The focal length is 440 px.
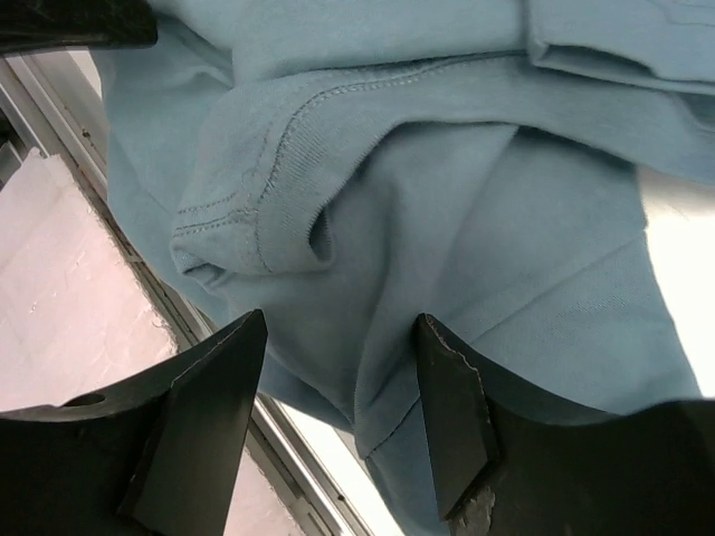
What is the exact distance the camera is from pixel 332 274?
140 mm

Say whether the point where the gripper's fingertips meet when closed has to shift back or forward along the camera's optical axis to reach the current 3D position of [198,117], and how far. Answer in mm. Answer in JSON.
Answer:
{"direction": "forward", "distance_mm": 24}

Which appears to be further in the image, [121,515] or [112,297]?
[112,297]

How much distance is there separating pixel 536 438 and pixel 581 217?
0.376ft

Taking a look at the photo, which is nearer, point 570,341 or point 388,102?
point 388,102

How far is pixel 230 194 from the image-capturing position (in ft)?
0.434

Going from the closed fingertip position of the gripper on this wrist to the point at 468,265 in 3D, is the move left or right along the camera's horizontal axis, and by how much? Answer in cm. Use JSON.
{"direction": "right", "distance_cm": 4.3}

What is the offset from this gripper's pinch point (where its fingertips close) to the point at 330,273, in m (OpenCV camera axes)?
(-0.003, -0.017, -0.009)

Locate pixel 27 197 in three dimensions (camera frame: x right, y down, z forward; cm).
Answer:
(-19.8, -4.7, 25.9)

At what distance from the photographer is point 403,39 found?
0.119m

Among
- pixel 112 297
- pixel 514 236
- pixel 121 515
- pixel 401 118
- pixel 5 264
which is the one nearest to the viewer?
pixel 121 515

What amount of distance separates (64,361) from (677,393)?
0.302m

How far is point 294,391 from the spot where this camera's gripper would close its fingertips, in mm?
39

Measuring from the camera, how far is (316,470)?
0.211 metres

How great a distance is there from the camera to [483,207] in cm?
14.1

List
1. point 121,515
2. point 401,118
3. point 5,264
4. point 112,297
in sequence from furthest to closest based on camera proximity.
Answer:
1. point 5,264
2. point 112,297
3. point 401,118
4. point 121,515

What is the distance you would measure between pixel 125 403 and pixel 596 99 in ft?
0.475

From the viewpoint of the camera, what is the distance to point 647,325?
0.147 metres

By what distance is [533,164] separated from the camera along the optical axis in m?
0.142

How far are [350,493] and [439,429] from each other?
4.69 inches

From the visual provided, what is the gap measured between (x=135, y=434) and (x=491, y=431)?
2.12 inches

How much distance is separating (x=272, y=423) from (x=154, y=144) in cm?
14.1

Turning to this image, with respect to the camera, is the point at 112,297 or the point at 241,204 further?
the point at 112,297

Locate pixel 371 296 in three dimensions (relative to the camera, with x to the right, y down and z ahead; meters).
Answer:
(0.004, 0.007, 0.142)

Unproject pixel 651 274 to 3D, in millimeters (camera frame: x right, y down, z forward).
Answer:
(100, 0, 148)

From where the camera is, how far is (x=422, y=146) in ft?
0.420

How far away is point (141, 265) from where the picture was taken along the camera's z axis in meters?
0.240
